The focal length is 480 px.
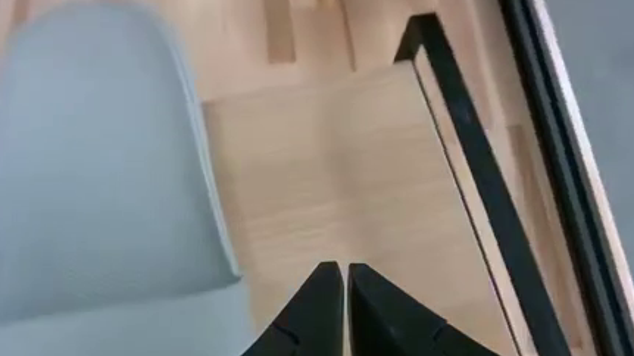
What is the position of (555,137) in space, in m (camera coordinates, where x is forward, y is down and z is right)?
(0.381, -0.032, 0.188)

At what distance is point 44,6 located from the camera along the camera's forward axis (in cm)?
41.2

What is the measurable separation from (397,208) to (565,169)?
0.23 meters

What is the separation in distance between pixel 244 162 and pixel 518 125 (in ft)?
0.89

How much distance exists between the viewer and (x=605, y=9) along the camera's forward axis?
1539 mm

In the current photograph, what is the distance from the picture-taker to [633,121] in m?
1.39

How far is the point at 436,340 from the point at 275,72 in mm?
352

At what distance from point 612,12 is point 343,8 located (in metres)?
1.48

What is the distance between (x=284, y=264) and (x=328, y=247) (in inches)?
0.76

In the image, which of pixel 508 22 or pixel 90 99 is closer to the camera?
pixel 90 99

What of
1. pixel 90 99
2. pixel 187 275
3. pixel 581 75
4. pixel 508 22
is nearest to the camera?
pixel 187 275

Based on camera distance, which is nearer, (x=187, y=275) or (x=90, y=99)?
(x=187, y=275)

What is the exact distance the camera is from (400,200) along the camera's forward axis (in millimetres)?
206

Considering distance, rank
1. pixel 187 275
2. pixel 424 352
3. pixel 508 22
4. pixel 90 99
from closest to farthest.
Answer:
pixel 424 352
pixel 187 275
pixel 90 99
pixel 508 22

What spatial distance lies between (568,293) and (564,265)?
0.02 m

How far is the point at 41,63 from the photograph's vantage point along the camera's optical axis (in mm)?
199

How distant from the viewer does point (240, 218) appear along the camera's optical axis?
20.0 centimetres

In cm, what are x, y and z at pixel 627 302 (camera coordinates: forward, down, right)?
(33.5, 8.8, 21.9)

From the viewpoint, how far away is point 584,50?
1.47 m

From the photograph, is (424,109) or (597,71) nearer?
(424,109)

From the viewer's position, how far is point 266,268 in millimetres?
193

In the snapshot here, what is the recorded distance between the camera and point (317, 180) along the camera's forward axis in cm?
20.8

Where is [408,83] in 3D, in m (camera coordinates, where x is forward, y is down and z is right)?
(0.228, -0.044, 0.043)
